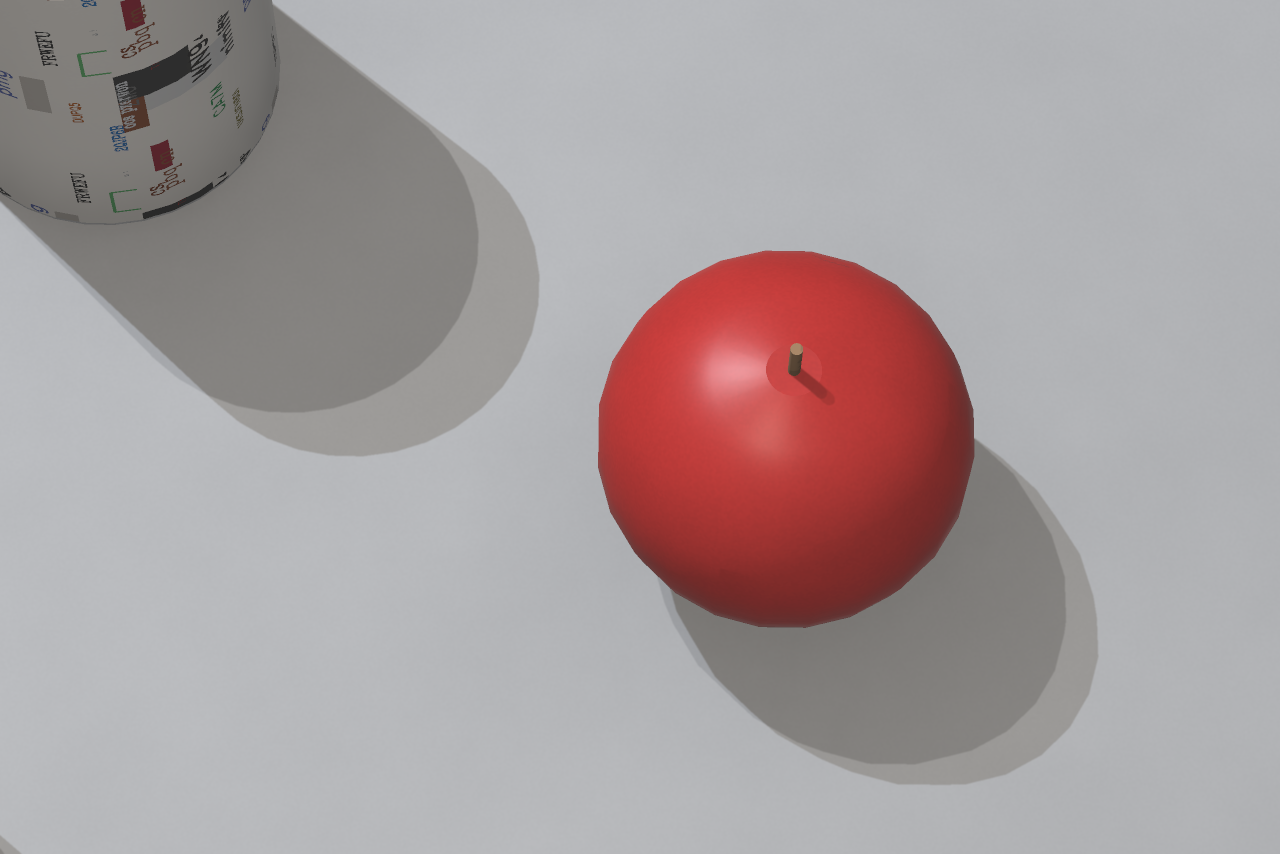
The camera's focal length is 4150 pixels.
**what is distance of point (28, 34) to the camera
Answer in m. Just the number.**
0.814

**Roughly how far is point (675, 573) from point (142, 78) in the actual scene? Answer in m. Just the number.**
0.146

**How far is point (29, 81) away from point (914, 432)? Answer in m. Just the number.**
0.191

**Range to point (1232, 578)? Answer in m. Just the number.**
0.870

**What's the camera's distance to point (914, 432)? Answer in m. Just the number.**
0.814

